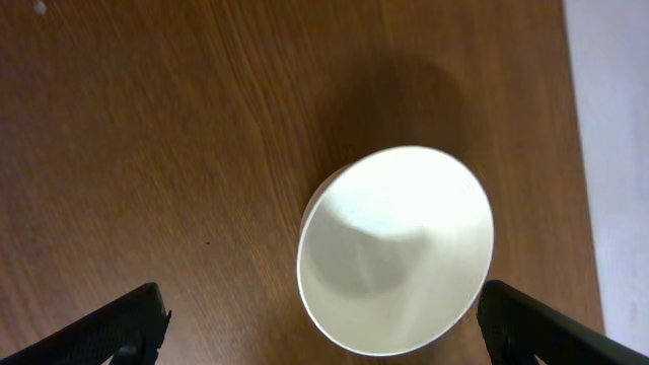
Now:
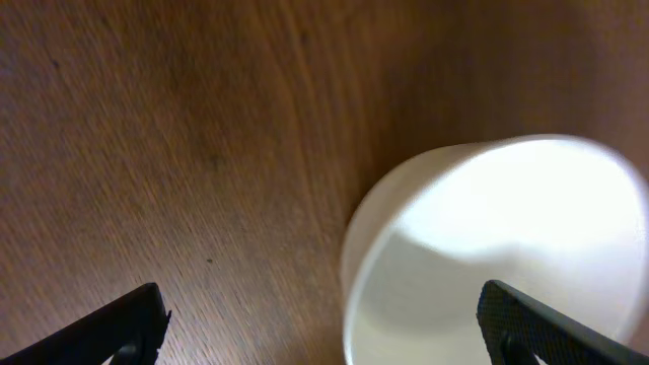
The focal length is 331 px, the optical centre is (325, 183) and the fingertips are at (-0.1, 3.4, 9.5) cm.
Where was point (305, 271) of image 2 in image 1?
[274, 250]
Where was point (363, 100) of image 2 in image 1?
[306, 131]
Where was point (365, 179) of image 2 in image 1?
[312, 183]
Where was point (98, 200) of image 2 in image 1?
[135, 204]
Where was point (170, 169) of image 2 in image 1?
[182, 181]
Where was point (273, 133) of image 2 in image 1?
[249, 155]
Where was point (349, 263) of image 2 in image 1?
[304, 240]
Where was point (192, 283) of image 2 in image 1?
[195, 259]
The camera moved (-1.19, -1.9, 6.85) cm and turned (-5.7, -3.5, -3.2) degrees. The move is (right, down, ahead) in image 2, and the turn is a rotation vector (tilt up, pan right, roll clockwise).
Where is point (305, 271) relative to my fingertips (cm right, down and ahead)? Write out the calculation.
Match in image 1: (274, 250)
Lens distortion: small
With the camera's turn undone = (274, 250) rotated by (5.7, 3.5, 3.2) degrees = (292, 214)
Disparity in y = 214 − 271 = -57 px
Pixels from centre = 214 − 183 = 31 px
Depth = (focal length × move down − pixels from centre × move ahead) / disparity = (331 × (-1.9) − 31 × 6.85) / (-57) = (-628.9 − 212.35) / (-57) = -841.25 / (-57) = 14.8 cm
Right of the camera = (x − centre x) × depth / focal length = (305 − 325) × 14.8 / 331 = -0.9 cm
Down from the camera = (y − centre y) × depth / focal length = (271 − 183) × 14.8 / 331 = 3.9 cm
Offset = (right, down, depth) − fingertips = (-0.9, 3.9, 14.8) − (-0.1, 3.4, 9.5) = (-0.8, 0.5, 5.3) cm
Between the fingers? no
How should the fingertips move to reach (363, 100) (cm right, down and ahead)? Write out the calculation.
Match in image 1: (306, 131)
Lens distortion: small
With the camera's turn undone = (306, 131) rotated by (5.7, 3.5, 3.2) degrees = (330, 96)
Disparity in x = 330 − 363 = -33 px
Pixels from centre = 330 − 325 = 5 px
Depth = (focal length × move right − pixels from centre × move ahead) / disparity = (331 × (-1.19) − 5 × 6.85) / (-33) = (-393.89 − 34.25) / (-33) = -428.14 / (-33) = 13.0 cm
Right of the camera = (x − centre x) × depth / focal length = (363 − 325) × 13.0 / 331 = 1.5 cm
Down from the camera = (y − centre y) × depth / focal length = (100 − 183) × 13.0 / 331 = -3.3 cm
Offset = (right, down, depth) − fingertips = (1.5, -3.3, 13.0) − (-0.1, 3.4, 9.5) = (1.6, -6.7, 3.5) cm
Between the fingers? no
